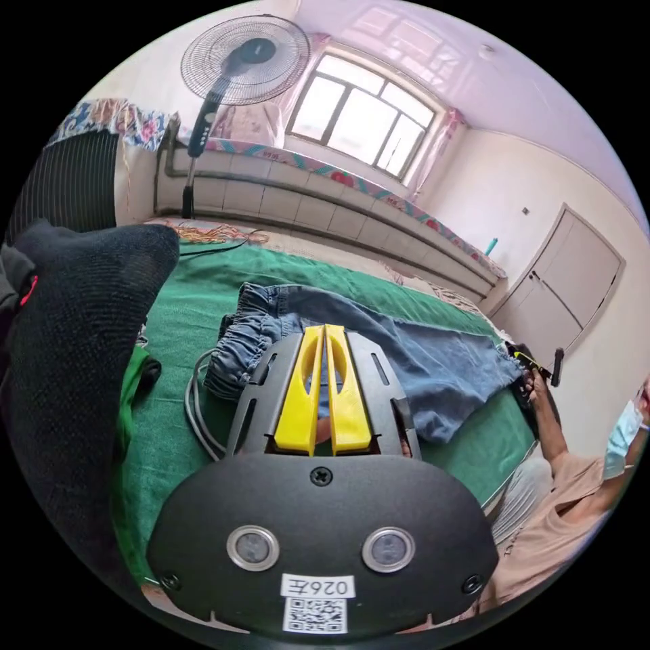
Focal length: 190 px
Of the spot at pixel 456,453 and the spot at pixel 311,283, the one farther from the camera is the spot at pixel 311,283.
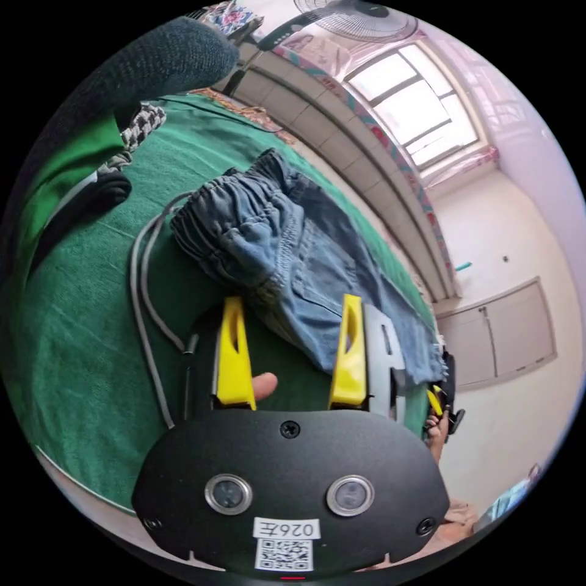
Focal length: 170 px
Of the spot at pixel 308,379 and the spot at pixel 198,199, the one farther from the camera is the spot at pixel 308,379.
